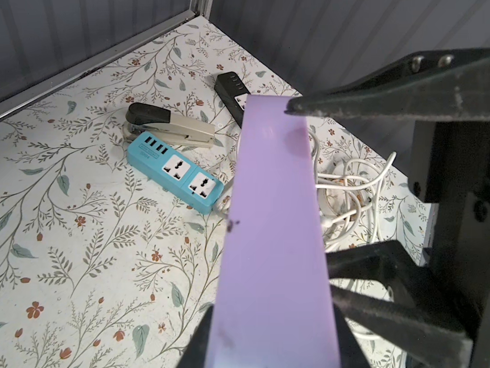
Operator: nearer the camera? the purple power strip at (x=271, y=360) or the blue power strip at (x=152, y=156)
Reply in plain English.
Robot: In this photo, of the purple power strip at (x=271, y=360) and the blue power strip at (x=152, y=156), the one closer to the camera is the purple power strip.
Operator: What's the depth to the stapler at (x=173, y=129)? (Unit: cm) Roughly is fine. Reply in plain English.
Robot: Measured from the camera, the stapler at (x=173, y=129) is 51 centimeters away.
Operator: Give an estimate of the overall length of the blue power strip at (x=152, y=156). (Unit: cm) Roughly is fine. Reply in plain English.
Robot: Along its longest axis, the blue power strip at (x=152, y=156) measures 16 centimeters.
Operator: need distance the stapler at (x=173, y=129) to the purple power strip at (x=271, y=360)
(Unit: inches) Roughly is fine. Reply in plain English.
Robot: A straight line from the stapler at (x=173, y=129) to the purple power strip at (x=271, y=360) would be 19 inches long.
